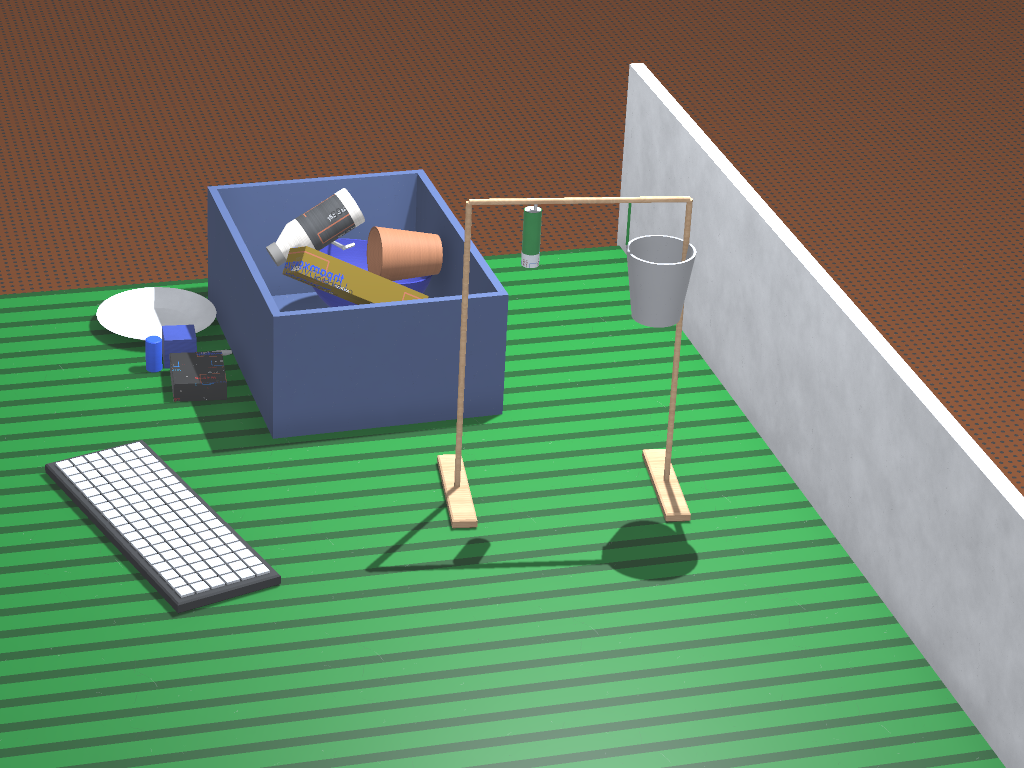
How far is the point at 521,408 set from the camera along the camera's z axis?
11.433 feet

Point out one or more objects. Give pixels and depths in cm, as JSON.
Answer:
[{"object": "bottle", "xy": [318, 226], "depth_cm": 356.0}]

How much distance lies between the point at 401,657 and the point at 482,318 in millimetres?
580

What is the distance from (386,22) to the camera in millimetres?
6515

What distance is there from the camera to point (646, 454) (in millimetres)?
3368

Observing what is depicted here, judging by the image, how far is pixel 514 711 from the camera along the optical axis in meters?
2.883

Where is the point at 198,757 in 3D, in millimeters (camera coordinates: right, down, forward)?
(-322, 383, 2784)

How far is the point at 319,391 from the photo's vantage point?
337.3 centimetres

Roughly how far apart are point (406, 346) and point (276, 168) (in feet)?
7.849

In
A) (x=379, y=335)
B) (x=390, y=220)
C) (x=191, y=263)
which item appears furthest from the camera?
(x=191, y=263)

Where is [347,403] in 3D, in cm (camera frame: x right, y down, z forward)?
(-20.6, 2.4, 339.3)

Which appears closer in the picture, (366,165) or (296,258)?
(296,258)

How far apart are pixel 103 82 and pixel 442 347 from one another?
2890 mm

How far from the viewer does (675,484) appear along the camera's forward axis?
330.5 centimetres

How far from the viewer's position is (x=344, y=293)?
11.303 ft

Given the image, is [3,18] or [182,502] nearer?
[182,502]

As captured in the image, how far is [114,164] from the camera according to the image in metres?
5.689

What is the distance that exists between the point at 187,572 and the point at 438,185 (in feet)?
8.814
